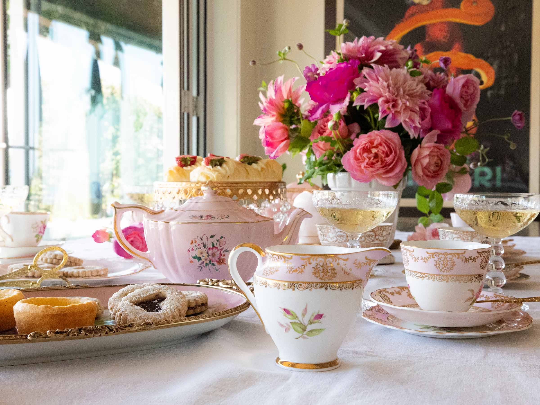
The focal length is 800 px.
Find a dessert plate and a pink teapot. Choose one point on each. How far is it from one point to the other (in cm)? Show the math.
Dessert plate: pixel (449, 332), depth ≈ 76.7 cm
Pink teapot: pixel (204, 235), depth ≈ 97.8 cm
Offset in the image plane ≈ 26.7 cm
Depth offset = 97.8 − 76.7 = 21.1 cm
Distance = √(offset in the image plane² + depth offset²) = √(26.7² + 21.1²) = 34.0 cm
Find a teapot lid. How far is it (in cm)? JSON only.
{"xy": [212, 209], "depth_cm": 100.1}
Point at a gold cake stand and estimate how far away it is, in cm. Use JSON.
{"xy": [224, 188], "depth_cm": 108.7}
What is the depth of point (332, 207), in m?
0.983
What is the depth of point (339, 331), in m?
0.707
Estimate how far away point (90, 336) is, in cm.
70.4
